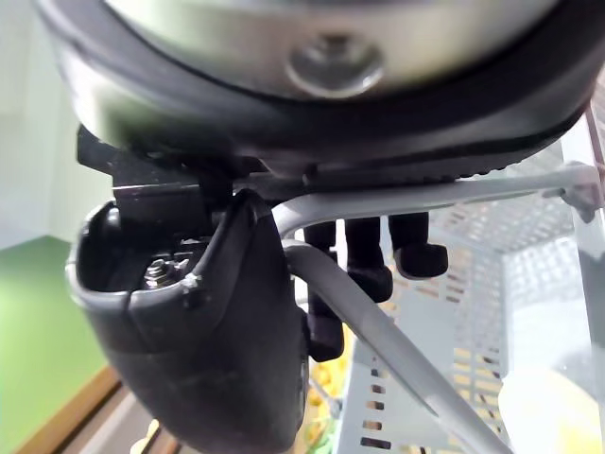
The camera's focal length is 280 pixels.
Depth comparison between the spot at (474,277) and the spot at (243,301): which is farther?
the spot at (474,277)

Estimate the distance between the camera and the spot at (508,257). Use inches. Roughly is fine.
13 inches

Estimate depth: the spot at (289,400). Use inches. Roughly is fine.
3 inches

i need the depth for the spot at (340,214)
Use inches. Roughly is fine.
4 inches

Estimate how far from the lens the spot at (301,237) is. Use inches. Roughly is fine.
5 inches

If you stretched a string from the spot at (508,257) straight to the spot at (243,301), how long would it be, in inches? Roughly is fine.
15 inches

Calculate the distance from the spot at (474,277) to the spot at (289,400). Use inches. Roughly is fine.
13 inches

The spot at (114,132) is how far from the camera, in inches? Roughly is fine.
2 inches

